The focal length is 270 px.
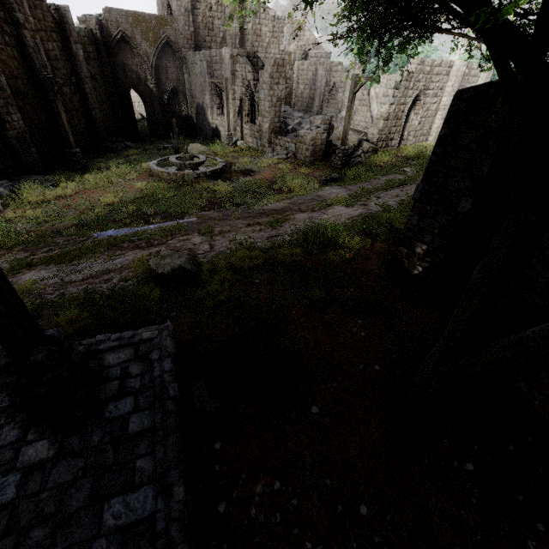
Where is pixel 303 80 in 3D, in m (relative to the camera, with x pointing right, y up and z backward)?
(3.60, 24.35, -34.41)

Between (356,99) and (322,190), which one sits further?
(356,99)

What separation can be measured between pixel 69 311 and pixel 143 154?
17.8 meters

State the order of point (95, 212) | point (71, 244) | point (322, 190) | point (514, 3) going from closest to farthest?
point (514, 3) → point (71, 244) → point (95, 212) → point (322, 190)

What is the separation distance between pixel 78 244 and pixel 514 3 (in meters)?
10.9

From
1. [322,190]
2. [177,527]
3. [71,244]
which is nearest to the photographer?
[177,527]

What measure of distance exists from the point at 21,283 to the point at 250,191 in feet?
30.6

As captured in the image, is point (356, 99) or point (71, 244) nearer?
point (71, 244)

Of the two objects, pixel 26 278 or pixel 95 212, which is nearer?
pixel 26 278

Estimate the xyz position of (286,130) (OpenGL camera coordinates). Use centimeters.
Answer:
(89, 1102, -2106)

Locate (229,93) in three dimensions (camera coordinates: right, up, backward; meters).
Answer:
(-3.71, 14.95, -22.62)

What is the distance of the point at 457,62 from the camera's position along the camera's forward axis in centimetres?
2116

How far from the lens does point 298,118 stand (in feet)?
97.6

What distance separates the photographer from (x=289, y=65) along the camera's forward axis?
3409 cm

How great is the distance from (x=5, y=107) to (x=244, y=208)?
13.4 m

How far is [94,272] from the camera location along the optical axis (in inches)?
306

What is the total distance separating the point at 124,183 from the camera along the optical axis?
1444cm

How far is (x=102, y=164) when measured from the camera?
17.4m

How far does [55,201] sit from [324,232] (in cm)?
1194

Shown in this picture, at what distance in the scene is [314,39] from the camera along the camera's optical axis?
36938 mm

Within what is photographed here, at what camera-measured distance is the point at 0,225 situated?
403 inches

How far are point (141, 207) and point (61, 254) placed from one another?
397 cm

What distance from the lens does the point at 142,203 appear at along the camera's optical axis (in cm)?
1216
